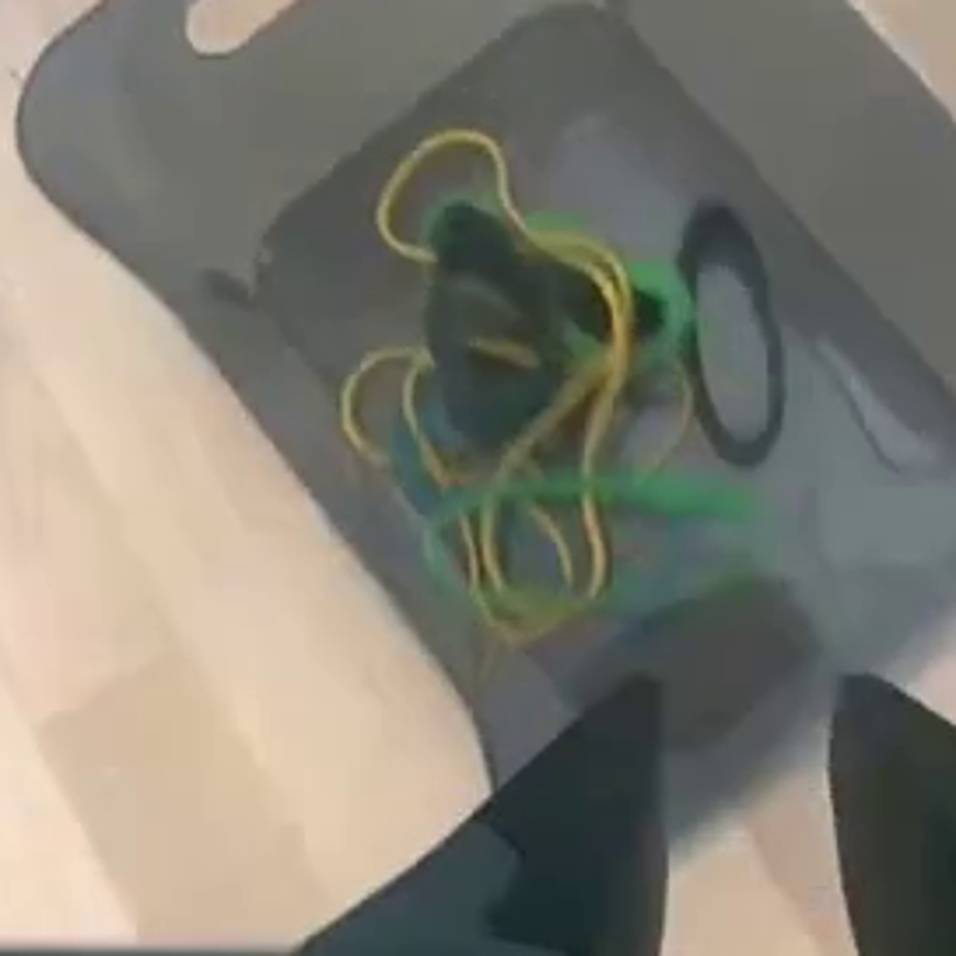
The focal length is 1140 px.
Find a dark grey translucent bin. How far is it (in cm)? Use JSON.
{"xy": [677, 78], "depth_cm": 28.6}
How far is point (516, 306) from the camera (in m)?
0.281
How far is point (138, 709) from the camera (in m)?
0.287
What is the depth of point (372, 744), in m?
0.279
